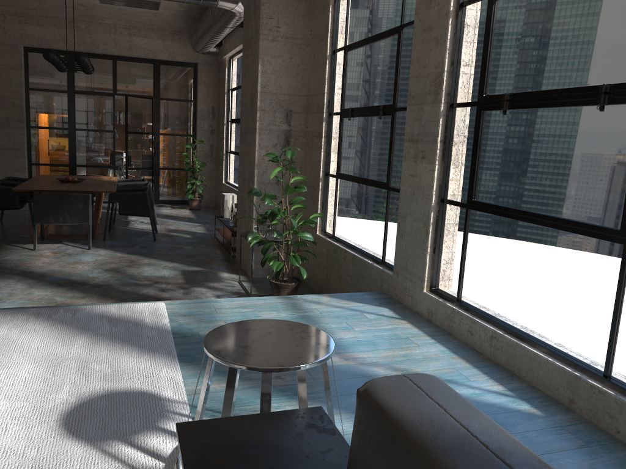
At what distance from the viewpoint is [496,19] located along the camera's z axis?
312 cm

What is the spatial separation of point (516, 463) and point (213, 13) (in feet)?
26.3

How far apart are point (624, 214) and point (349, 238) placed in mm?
3012

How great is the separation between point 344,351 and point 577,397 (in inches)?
46.6

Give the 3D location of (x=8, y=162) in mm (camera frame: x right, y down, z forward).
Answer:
(-6104, -1439, 10858)

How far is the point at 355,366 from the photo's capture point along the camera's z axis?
9.39 ft

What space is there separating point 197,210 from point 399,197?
7.99m

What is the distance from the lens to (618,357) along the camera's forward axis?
2358mm

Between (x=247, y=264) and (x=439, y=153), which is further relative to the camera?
(x=247, y=264)

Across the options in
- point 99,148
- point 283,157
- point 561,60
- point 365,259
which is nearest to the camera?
point 561,60

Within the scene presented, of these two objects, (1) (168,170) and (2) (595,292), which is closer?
(2) (595,292)

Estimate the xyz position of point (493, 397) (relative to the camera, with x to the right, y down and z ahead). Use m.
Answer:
(0.86, 0.78, 2.59)

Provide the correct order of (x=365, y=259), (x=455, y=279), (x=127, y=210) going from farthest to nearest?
(x=127, y=210), (x=365, y=259), (x=455, y=279)

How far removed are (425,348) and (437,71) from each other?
180 cm

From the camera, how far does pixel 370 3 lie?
472 cm

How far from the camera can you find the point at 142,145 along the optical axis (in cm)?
1163

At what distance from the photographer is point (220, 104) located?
11567 mm

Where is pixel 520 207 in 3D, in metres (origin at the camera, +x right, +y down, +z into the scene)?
(1.13, -0.14, 2.94)

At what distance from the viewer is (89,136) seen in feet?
37.6

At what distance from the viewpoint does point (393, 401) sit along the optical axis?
103 cm

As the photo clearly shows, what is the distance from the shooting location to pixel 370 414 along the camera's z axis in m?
1.05

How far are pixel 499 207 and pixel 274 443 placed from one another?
2.17 m

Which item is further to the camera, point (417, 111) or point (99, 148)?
point (99, 148)
